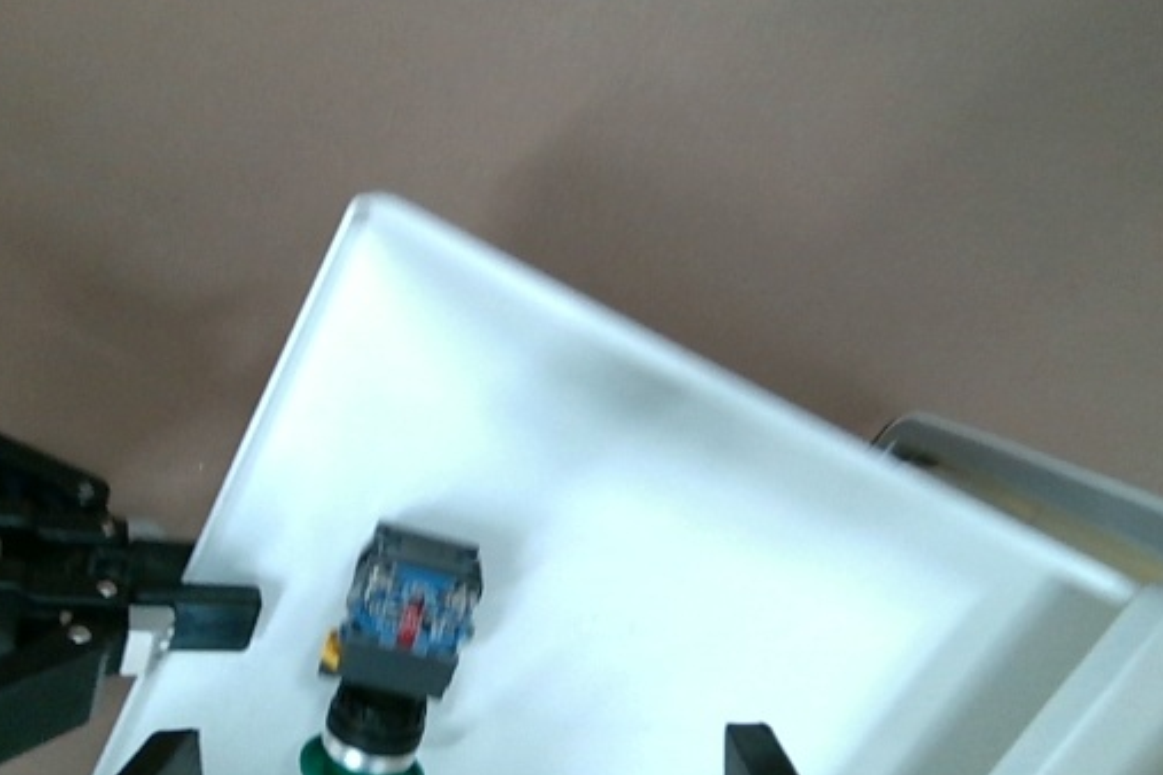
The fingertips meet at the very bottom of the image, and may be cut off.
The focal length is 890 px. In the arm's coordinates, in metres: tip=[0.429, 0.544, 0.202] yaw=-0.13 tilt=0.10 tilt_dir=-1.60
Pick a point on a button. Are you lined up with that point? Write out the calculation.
Button: at (393, 656)
Where the gripper would land: (481, 504)
Error right in the picture ≈ -0.029 m
Error up in the picture ≈ -0.046 m
Picture right, in the arm's axes = (cos(yaw), sin(yaw)) = (cos(-0.13), sin(-0.13)) = (0.992, -0.130)
Picture up, in the arm's axes = (-sin(yaw), cos(yaw)) = (0.130, 0.992)
Move = error right × picture right + error up × picture up = -0.029 × (0.992, -0.130) + (-0.046) × (0.130, 0.992) = (-0.035, -0.042) m
New position = tip + move = (0.429, 0.544) + (-0.035, -0.042) = (0.394, 0.502) m
Length of the move = √((-0.035)² + (-0.042)²) = 0.055 m
Lined up (within 0.02 m)? 0.055 ≥ 0.02, so no
